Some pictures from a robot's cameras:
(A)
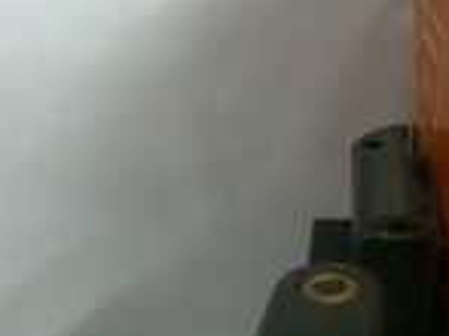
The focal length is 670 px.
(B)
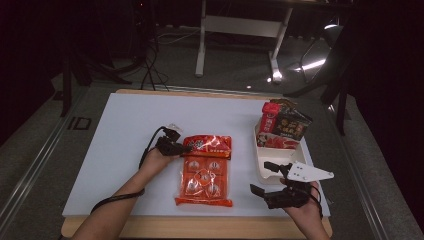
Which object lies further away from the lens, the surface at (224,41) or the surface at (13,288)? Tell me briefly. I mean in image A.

The surface at (224,41) lies farther out.

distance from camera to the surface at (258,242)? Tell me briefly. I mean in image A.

Somewhere near 11.1 centimetres.

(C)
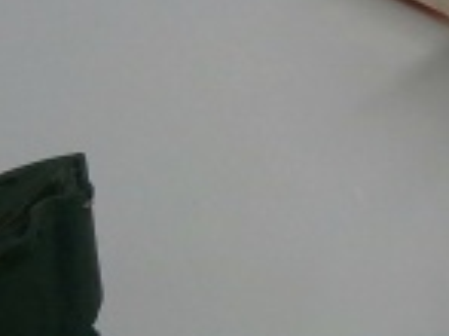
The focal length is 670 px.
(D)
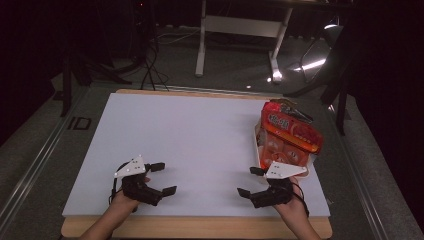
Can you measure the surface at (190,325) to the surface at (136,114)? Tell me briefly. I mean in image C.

Straight line: 9.7 centimetres.

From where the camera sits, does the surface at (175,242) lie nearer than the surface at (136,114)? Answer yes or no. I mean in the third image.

yes

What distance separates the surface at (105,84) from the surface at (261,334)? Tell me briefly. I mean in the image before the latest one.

About 12.6 centimetres apart.

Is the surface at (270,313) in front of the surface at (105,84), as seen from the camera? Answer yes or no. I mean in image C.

yes

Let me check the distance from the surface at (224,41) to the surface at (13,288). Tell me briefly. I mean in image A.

Around 5.6 centimetres, point to point.

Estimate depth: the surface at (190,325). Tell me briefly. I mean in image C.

Maybe 19.1 centimetres.

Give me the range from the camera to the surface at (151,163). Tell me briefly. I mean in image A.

About 11.4 centimetres.

